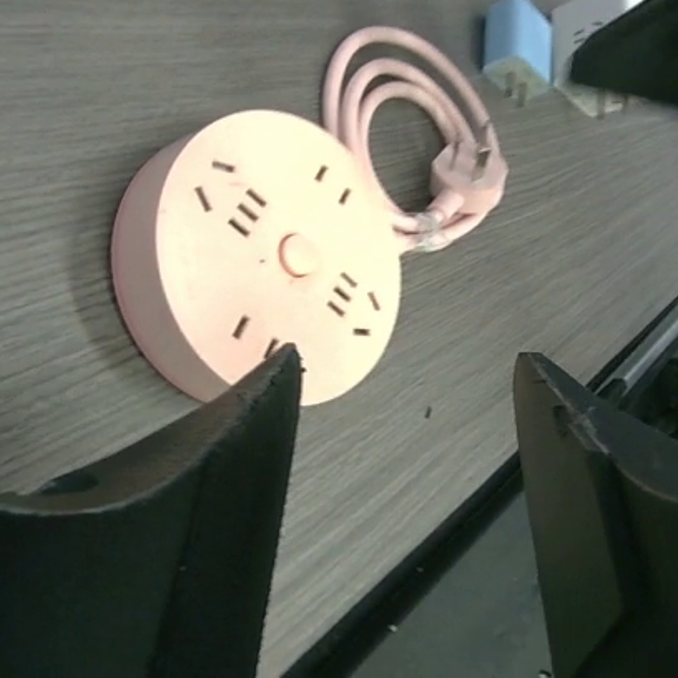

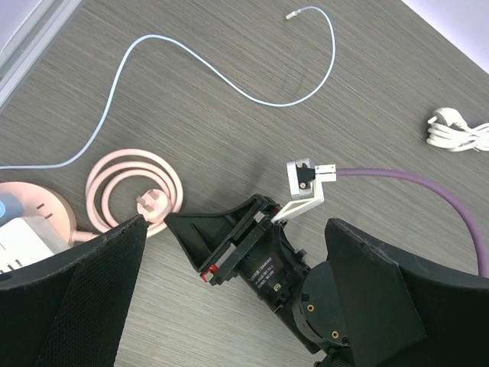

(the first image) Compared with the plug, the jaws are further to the left in the image.
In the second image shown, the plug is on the left.
